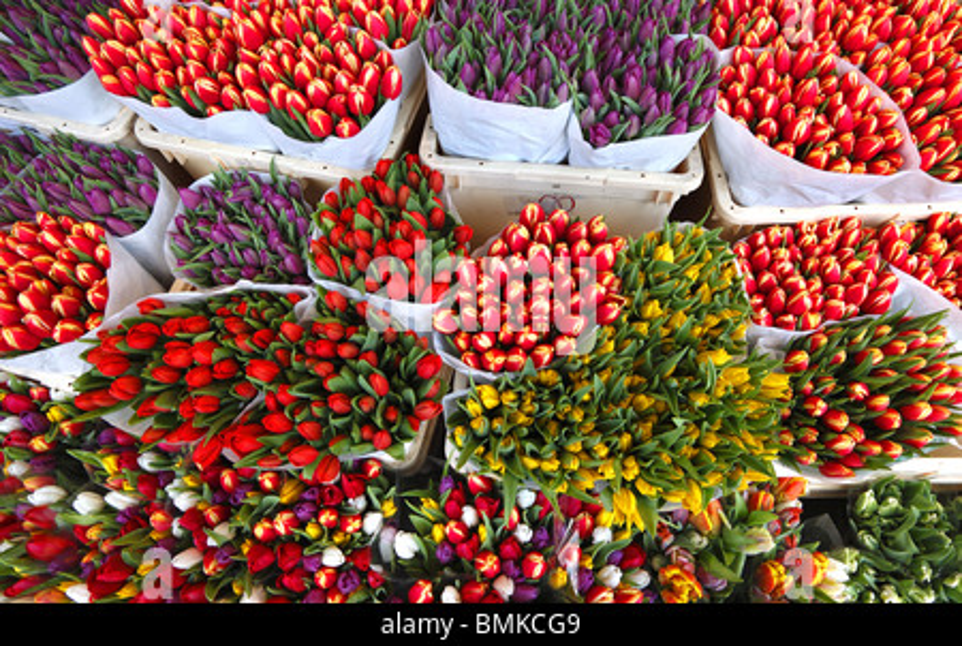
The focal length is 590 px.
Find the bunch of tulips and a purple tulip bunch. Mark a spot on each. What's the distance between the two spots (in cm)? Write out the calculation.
Bunch of tulips: pixel (811, 110), depth ≈ 89.7 cm
Purple tulip bunch: pixel (242, 229), depth ≈ 87.7 cm
Difference in the image plane ≈ 87.7 cm
Depth difference = 89.7 − 87.7 = 2.0 cm
Straight-line distance = √(difference in the image plane² + depth difference²) = √(87.7² + 2.0²) = 87.7 cm
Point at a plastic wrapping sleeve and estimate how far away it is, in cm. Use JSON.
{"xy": [792, 174], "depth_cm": 89.3}
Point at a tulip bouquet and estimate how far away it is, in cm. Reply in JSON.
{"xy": [640, 392], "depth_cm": 74.3}
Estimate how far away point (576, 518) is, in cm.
77.3
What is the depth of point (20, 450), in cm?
84.5
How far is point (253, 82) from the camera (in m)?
0.900
